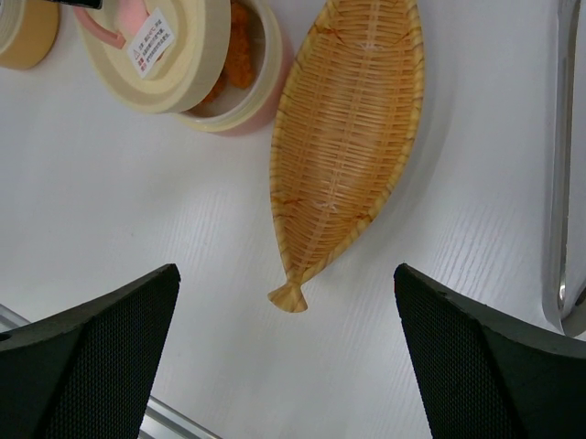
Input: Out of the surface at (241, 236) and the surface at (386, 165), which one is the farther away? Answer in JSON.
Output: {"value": "surface at (241, 236)"}
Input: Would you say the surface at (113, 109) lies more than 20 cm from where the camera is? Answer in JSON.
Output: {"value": true}
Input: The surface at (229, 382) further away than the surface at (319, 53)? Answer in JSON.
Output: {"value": true}
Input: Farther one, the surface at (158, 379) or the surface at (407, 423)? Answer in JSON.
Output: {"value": "surface at (158, 379)"}
